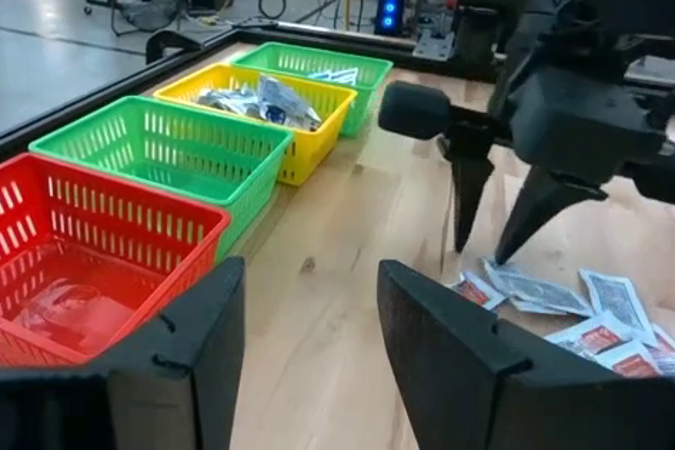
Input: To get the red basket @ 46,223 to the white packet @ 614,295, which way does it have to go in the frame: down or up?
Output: down
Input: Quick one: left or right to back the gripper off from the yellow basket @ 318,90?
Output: left
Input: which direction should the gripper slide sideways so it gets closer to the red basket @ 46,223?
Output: left
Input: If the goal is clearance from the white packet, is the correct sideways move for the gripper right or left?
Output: left
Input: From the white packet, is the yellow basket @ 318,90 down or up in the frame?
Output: up
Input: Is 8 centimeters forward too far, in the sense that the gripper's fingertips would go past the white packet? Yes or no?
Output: No
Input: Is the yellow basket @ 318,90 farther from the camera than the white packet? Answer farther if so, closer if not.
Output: farther
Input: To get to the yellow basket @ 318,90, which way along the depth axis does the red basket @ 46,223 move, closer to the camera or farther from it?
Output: farther
